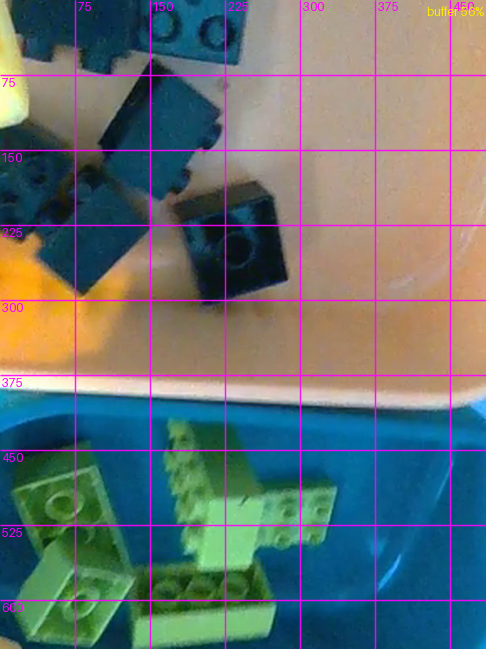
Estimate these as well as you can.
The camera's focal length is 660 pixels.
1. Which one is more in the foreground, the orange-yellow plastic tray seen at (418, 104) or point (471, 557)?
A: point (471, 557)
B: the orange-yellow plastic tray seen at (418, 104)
B: the orange-yellow plastic tray seen at (418, 104)
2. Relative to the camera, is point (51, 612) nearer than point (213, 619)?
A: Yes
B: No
A: Yes
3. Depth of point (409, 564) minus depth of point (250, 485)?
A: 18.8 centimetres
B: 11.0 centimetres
B: 11.0 centimetres
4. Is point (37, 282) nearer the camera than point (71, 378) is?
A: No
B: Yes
A: No
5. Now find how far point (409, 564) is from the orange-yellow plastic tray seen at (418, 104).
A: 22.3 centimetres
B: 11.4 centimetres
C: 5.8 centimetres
A: 22.3 centimetres
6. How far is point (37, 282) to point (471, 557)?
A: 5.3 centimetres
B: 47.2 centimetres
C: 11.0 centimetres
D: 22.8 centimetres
D: 22.8 centimetres
